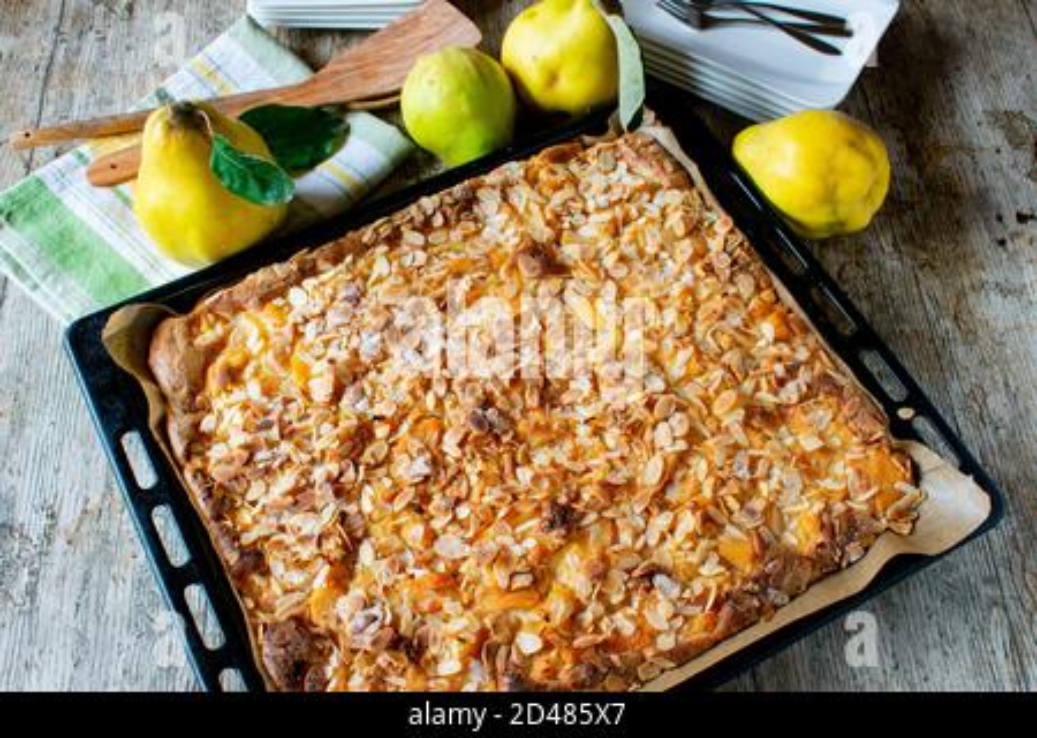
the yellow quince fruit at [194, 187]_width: 8 centimeters.
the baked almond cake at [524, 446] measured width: 36 centimeters.
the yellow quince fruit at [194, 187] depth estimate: 96 centimeters.
